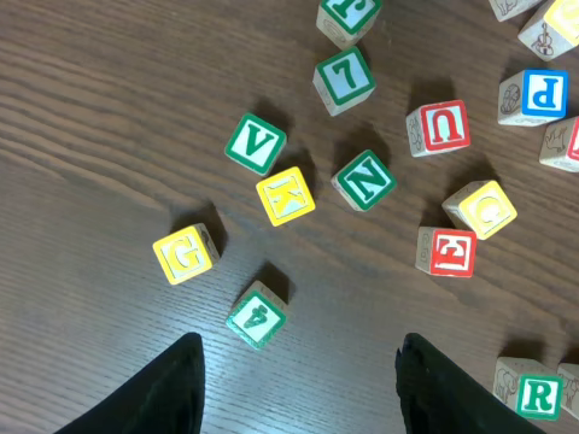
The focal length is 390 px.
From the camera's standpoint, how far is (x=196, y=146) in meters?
0.279

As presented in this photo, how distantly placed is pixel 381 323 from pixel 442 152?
0.132 metres

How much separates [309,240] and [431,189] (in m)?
0.095

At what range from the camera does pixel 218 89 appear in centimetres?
27.7

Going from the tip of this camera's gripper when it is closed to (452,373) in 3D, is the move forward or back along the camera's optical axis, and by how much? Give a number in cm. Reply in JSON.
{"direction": "back", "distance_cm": 2.3}

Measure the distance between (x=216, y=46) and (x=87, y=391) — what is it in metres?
0.264

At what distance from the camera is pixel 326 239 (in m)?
0.282

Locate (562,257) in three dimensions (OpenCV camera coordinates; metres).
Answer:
(0.202, 0.030, 0.283)

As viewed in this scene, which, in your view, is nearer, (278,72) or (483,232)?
(483,232)

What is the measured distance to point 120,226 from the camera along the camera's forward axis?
11.04 inches

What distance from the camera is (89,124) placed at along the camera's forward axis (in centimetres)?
27.8

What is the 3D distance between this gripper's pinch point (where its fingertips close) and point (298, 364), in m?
0.204

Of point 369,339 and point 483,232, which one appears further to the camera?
point 369,339

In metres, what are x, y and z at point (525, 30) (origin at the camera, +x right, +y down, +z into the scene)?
(0.164, -0.130, 0.267)

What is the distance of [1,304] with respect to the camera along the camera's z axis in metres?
0.282

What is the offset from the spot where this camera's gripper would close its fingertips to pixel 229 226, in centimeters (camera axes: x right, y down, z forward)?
(-4.3, -2.7, 18.6)

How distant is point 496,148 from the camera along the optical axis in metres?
0.280

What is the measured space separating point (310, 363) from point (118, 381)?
14.0 cm

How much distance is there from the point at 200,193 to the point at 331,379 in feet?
0.540

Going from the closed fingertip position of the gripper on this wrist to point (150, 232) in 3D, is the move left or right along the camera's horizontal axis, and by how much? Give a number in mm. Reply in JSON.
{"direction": "left", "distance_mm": 100}

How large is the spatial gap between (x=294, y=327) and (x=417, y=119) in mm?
167

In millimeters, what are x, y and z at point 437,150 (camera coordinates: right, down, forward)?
(95, -43, 250)

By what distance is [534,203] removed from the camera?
28.1 centimetres

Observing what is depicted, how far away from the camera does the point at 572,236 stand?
282mm
